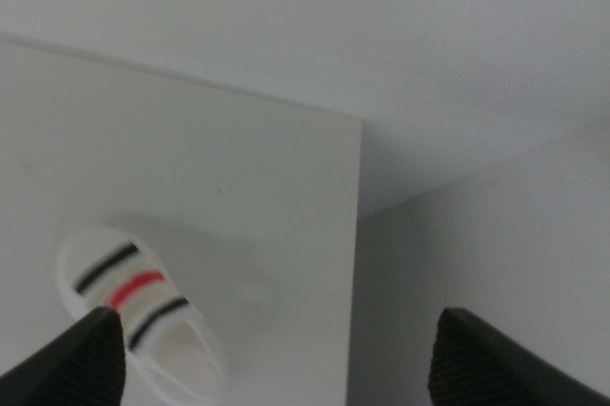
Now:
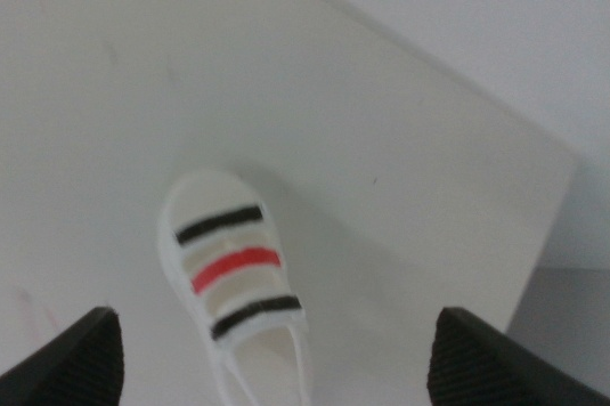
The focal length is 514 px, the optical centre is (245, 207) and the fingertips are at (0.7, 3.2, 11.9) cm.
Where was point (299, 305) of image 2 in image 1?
[186, 301]
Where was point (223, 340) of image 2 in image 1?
[139, 350]
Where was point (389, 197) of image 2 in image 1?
[234, 199]
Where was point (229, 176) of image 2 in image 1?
[102, 228]
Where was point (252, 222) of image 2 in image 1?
[131, 256]
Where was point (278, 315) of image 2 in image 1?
[174, 314]
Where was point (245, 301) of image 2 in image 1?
[145, 315]
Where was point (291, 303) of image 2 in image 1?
[179, 302]
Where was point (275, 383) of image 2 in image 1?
[194, 367]
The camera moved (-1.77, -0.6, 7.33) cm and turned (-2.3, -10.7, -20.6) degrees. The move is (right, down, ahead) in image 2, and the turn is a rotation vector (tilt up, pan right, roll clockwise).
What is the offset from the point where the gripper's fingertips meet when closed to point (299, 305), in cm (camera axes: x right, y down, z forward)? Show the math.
Same point in image 1: (186, 301)
Lens distortion: small
Without the rotation = (186, 301) rotated by (2.3, 10.7, 20.6) degrees = (255, 270)
Parallax in x = 255 - 299 = -44 px
Pixels from centre = 255 - 245 = 10 px
Depth = (focal length * move right - pixels from centre * move ahead) / parallax = (514 * (-1.77) - 10 * 7.33) / (-44) = (-909.78 - 73.3) / (-44) = -983.08 / (-44) = 22.3 cm
Right of the camera = (x - centre x) * depth / focal length = (299 - 245) * 22.3 / 514 = 2.3 cm
Down from the camera = (y - centre y) * depth / focal length = (305 - 207) * 22.3 / 514 = 4.3 cm
Offset = (right, down, depth) - fingertips = (2.3, 4.3, 22.3) - (0.7, 3.2, 11.9) = (1.6, 1.1, 10.4) cm
Between the fingers? no
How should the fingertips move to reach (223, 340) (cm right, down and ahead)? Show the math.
Same point in image 1: (139, 350)
Lens distortion: small
Without the rotation = (139, 350) rotated by (2.3, 10.7, 20.6) degrees = (197, 297)
Parallax in y = 297 - 340 = -43 px
Pixels from centre = 297 - 207 = 90 px
Depth = (focal length * move down - pixels from centre * move ahead) / parallax = (514 * (-0.6) - 90 * 7.33) / (-43) = (-308.4 - 659.7) / (-43) = -968.1 / (-43) = 22.5 cm
Right of the camera = (x - centre x) * depth / focal length = (223 - 245) * 22.5 / 514 = -1.0 cm
Down from the camera = (y - centre y) * depth / focal length = (340 - 207) * 22.5 / 514 = 5.8 cm
Offset = (right, down, depth) - fingertips = (-1.0, 5.8, 22.5) - (0.7, 3.2, 11.9) = (-1.7, 2.6, 10.6) cm
Between the fingers? no
